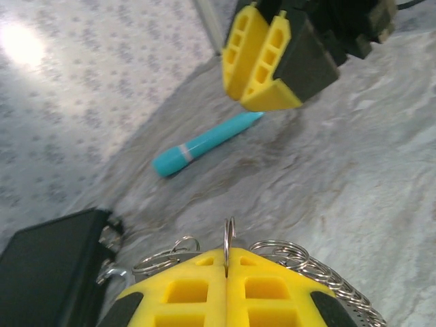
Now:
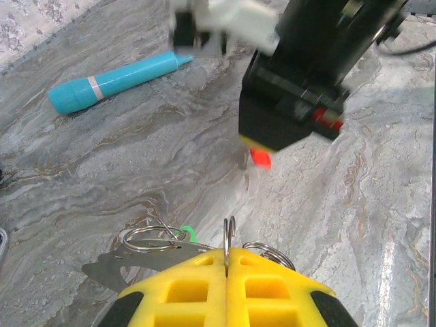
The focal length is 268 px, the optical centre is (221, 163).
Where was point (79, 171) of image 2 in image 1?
[177, 223]
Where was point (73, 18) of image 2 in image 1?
[166, 98]
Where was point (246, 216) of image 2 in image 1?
[325, 258]
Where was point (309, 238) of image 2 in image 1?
[396, 280]
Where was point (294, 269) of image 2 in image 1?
[382, 313]
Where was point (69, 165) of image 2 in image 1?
[170, 218]
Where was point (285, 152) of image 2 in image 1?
[359, 190]
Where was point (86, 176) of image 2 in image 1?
[183, 227]
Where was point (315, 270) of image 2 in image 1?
[408, 316]
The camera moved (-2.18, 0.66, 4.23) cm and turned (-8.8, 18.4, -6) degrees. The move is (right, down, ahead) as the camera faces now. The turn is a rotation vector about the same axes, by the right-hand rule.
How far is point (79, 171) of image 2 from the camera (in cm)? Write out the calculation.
Match in image 1: (177, 223)
Lens distortion: small
With the camera's turn undone = (177, 223) rotated by (8.8, -18.4, 6) degrees = (78, 175)
Shift in y = 175 - 171 = 4 px, too small to triangulate
Depth by eye ≈ 34.9 cm
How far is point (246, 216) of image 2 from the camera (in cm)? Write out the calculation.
Match in image 1: (325, 258)
Lens distortion: small
With the camera's turn undone = (325, 258) rotated by (8.8, -18.4, 6) degrees = (225, 214)
Shift in x = 225 - 246 = -21 px
Pixels from centre = 225 - 221 = 4 px
Depth = (focal length · move right - pixels from centre · move ahead) / shift = (268 · (-2.18) - 4 · 4.23) / (-21) = (-584.24 - 16.92) / (-21) = -601.16 / (-21) = 28.6 cm
